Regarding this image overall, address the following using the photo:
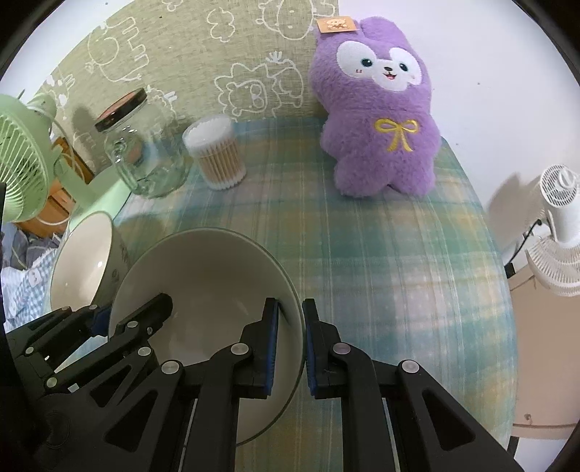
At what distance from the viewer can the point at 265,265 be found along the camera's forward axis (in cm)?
11.9

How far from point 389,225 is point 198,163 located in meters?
0.212

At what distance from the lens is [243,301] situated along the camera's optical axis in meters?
0.152

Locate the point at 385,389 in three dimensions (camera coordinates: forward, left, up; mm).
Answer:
(63, -35, -50)

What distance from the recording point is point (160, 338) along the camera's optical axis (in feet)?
0.449

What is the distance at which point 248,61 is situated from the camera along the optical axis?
21.6 cm

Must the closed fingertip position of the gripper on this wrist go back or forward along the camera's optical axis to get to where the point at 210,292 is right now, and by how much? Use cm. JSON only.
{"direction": "forward", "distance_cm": 2.7}

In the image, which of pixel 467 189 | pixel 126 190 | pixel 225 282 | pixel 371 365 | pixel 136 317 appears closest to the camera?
pixel 371 365

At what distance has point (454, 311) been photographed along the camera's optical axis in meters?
0.155

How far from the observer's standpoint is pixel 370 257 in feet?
0.629

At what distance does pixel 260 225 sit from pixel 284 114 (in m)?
0.195

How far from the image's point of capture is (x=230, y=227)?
0.737 ft

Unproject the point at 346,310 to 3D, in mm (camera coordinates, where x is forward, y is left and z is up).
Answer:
(173, -47, -50)

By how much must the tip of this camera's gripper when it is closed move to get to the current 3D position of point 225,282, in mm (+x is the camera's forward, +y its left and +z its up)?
(23, 46, 12)

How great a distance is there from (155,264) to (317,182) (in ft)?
0.603

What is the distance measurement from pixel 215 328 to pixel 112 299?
10.1cm

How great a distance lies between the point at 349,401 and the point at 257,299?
9.9 cm

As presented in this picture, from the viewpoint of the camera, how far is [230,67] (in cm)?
22.2

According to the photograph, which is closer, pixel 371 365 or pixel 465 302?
pixel 371 365

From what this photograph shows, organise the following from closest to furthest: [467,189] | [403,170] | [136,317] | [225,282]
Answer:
[136,317] < [225,282] < [403,170] < [467,189]

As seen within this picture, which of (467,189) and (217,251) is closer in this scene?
(217,251)

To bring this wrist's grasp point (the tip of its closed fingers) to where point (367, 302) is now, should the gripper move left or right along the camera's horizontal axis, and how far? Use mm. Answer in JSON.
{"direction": "right", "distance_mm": 64}

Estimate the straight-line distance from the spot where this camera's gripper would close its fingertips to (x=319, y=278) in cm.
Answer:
6.5

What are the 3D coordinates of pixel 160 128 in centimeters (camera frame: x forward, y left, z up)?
(20.4, 15.1, 14.1)

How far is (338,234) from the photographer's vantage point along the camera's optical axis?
20.6 centimetres

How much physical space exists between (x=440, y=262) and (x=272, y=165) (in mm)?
218
